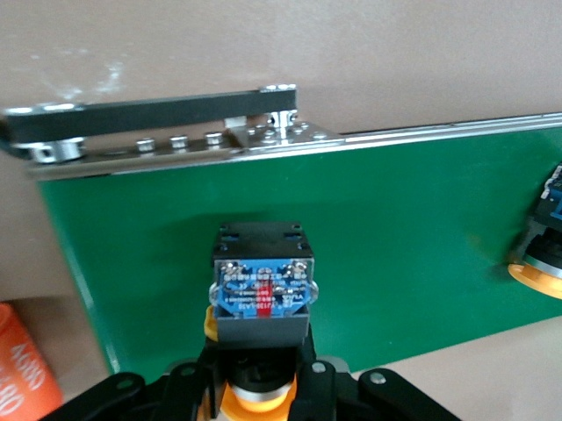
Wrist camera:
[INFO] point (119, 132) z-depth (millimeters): 140
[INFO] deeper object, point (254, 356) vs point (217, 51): point (217, 51)
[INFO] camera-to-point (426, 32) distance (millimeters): 220
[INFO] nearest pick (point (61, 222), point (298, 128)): point (61, 222)
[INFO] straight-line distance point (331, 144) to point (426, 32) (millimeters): 126
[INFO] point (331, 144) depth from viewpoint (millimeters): 160
